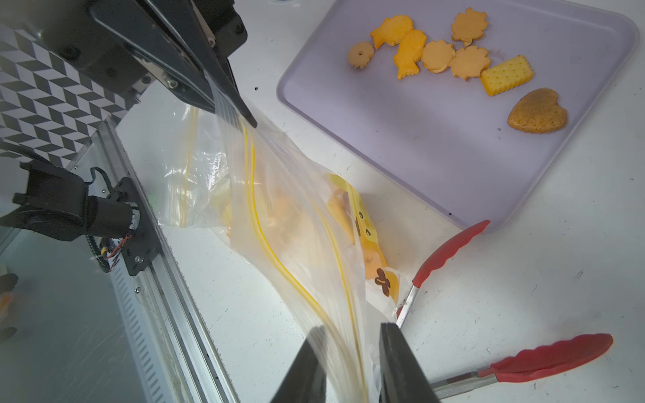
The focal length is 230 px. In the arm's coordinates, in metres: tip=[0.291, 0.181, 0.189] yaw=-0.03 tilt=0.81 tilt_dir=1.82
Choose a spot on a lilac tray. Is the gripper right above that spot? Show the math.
Lilac tray: at (401, 146)
Spot straight below the gripper: (344, 338)
Offset right in the image ≈ 0.037 m
Offset up in the image ≈ 0.179 m
Image right, in the arm's axes = (cos(yaw), sin(yaw)) = (cos(-0.03), sin(-0.03)) = (1.000, -0.030)
Image up, in the arm's axes = (-sin(yaw), cos(yaw)) = (0.030, 1.000)
Move = offset right × image right + offset up × image up = 0.037 × (1.000, -0.030) + 0.179 × (0.030, 1.000) = (0.042, 0.178) m
Target = tip + move = (0.291, 0.181) + (0.042, 0.178) = (0.333, 0.359) m
Length of the move = √(0.042² + 0.178²) = 0.183 m
Lined up (within 0.02 m)? 0.183 ≥ 0.02, so no
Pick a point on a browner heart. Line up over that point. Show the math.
Browner heart: at (538, 111)
Spot straight below the gripper: (344, 338)
Offset right in the image ≈ 0.175 m
Offset up in the image ≈ 0.186 m
Image right, in the arm's axes = (cos(yaw), sin(yaw)) = (cos(-0.03), sin(-0.03)) = (1.000, -0.030)
Image up, in the arm's axes = (-sin(yaw), cos(yaw)) = (0.030, 1.000)
Move = offset right × image right + offset up × image up = 0.175 × (1.000, -0.030) + 0.186 × (0.030, 1.000) = (0.181, 0.181) m
Target = tip + move = (0.291, 0.181) + (0.181, 0.181) = (0.472, 0.362) m
Length of the move = √(0.181² + 0.181²) = 0.256 m
Lined up before the move (within 0.02 m)? 0.256 ≥ 0.02, so no
